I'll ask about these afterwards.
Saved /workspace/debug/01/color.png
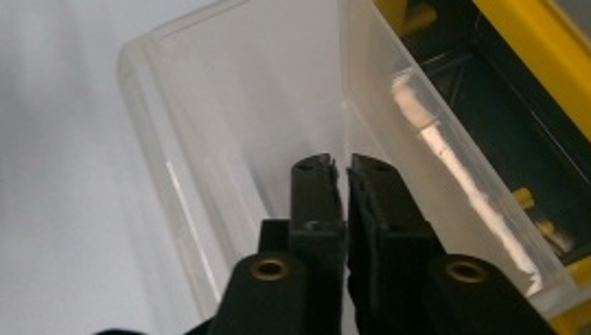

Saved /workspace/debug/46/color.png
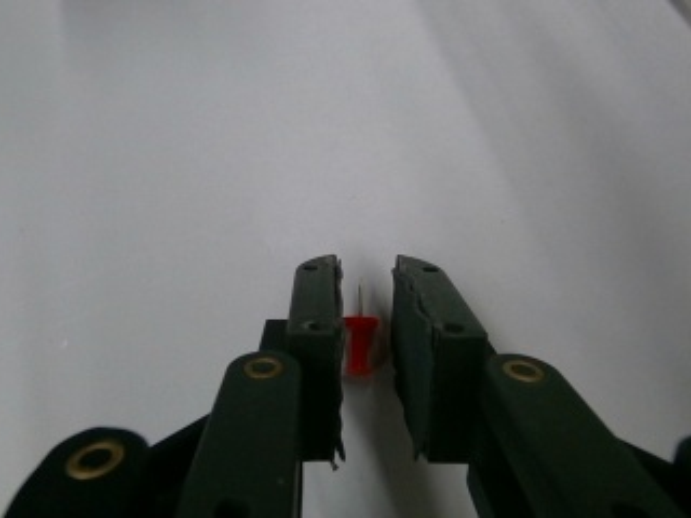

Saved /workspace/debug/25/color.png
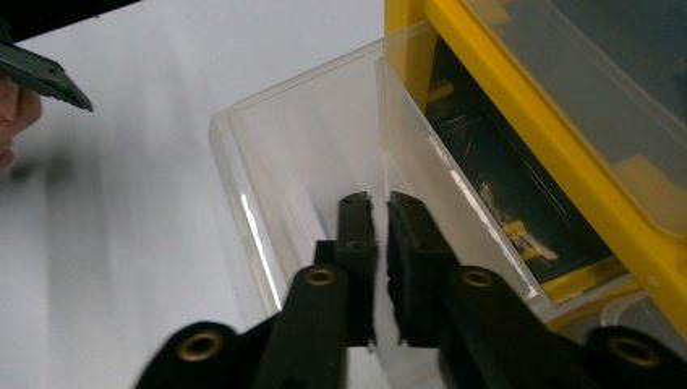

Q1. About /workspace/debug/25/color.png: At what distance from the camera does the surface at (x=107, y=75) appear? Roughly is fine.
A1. Its depth is about 303 mm.

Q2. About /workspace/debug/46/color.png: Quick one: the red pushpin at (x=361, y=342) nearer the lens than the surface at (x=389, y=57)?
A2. Yes.

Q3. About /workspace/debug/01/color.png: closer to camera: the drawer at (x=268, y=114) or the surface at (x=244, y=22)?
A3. The surface at (x=244, y=22) is closest.

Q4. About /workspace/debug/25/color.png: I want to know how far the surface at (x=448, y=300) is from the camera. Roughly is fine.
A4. About 68 mm.

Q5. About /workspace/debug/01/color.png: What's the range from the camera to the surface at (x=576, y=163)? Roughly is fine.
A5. 197 mm.

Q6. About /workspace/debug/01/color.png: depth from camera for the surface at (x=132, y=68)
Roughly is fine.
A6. It's roughly 137 mm from the lens.

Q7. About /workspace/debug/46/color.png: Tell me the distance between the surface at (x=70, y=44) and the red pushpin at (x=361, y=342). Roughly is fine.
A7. Somewhere around 149 mm.

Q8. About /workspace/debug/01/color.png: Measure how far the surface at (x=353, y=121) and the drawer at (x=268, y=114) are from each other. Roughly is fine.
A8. Around 44 mm, point to point.

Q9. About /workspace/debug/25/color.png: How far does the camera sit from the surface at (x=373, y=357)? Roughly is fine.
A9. Around 191 mm.

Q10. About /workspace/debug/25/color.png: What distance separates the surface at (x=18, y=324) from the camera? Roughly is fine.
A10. Roughly 220 mm.

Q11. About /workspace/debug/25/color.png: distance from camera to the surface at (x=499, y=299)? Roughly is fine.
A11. Depth: 63 mm.

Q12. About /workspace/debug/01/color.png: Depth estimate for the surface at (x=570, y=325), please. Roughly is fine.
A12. Looks like 171 mm.

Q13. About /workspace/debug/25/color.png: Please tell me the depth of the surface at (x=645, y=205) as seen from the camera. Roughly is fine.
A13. Roughly 89 mm.

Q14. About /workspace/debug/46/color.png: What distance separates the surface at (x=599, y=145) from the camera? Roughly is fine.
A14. About 126 mm from the camera.

